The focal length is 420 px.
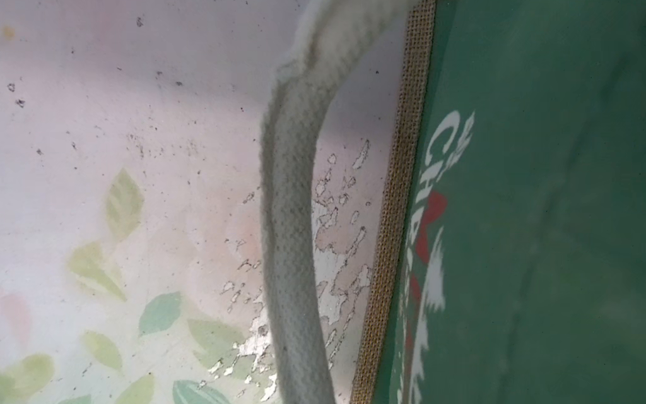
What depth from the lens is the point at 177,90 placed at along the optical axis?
0.22 m

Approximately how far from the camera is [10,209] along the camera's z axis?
8.74 inches

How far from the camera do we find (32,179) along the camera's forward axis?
0.727ft

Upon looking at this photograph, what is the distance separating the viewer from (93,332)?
232 millimetres

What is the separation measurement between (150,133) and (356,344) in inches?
5.89

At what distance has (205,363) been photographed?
0.787 ft

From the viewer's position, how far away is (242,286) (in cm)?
23.7

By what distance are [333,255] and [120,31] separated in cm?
13.8

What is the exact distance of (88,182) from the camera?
22.4 centimetres

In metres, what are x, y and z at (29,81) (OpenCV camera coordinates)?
(-0.124, -0.048, 0.217)

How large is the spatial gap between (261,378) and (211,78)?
0.496 ft

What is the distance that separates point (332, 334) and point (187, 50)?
0.507ft

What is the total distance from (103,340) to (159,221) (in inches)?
2.52

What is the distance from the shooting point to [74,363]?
0.765 ft

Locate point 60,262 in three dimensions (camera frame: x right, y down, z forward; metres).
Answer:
(-0.122, 0.029, 0.227)

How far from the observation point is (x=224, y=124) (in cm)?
22.6

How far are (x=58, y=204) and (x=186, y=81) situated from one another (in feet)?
0.26

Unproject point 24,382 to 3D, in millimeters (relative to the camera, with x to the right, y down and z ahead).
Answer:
(-144, 85, 232)
